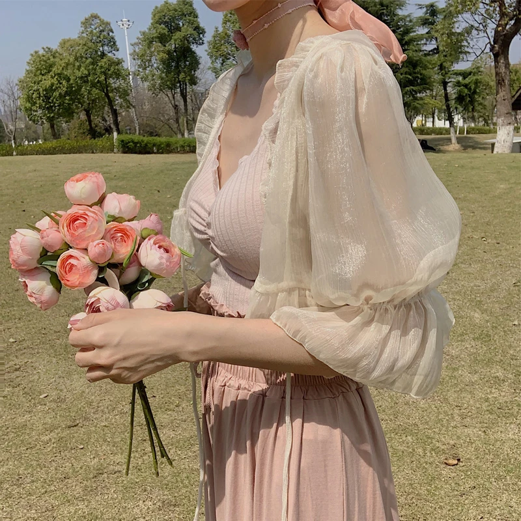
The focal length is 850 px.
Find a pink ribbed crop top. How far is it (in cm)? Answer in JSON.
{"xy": [229, 225], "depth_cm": 89.7}
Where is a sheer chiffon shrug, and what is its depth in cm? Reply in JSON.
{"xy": [346, 217], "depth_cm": 80.4}
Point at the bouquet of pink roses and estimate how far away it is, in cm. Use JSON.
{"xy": [98, 263], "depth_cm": 86.8}
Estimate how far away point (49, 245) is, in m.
0.891
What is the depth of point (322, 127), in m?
0.808
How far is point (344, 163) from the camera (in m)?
0.799
